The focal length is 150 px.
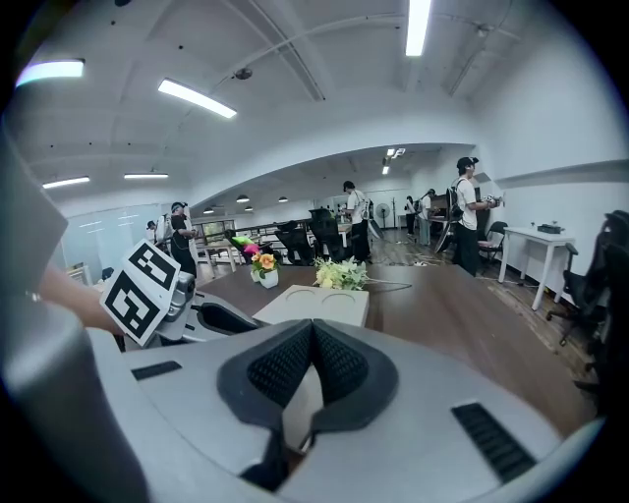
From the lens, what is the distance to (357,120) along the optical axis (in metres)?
2.082

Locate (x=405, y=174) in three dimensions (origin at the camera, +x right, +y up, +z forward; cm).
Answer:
(304.0, 252.5, 427.7)

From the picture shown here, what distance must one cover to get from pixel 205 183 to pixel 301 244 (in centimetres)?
393.8

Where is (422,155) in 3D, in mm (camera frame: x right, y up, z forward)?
(3319, 2908, 3588)

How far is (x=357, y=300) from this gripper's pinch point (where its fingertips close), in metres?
0.269

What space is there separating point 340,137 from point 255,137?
77.17 inches

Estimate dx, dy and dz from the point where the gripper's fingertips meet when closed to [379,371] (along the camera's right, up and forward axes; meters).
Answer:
(0.034, 0.000, -0.057)

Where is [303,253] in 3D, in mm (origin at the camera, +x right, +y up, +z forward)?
(-191, -81, 2223)

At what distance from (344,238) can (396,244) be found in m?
2.455

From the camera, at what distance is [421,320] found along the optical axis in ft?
0.952

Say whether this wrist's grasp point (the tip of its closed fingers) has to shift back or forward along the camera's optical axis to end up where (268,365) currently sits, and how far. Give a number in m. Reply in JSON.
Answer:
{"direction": "back", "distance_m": 0.043}

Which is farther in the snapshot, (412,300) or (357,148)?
(357,148)

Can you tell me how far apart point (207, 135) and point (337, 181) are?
157.88 inches

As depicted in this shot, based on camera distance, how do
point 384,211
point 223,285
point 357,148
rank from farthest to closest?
point 384,211, point 357,148, point 223,285

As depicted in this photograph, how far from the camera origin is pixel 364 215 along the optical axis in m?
2.694

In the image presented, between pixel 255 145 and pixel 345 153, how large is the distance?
2065 millimetres

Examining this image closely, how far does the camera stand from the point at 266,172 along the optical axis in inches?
116.04

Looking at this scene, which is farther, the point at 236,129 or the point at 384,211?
the point at 384,211

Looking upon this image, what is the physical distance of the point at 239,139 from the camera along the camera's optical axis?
2.853 metres

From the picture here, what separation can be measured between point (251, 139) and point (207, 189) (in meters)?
2.068

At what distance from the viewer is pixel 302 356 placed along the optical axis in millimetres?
90

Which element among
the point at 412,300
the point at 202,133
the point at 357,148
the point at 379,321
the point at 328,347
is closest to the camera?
the point at 328,347

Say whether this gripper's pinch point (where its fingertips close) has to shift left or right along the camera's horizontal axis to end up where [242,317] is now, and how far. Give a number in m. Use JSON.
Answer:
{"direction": "left", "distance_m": 0.103}

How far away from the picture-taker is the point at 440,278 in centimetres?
45.3

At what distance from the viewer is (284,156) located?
2.724m

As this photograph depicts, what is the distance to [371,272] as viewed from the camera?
1.976ft

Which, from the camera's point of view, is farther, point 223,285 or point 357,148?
point 357,148
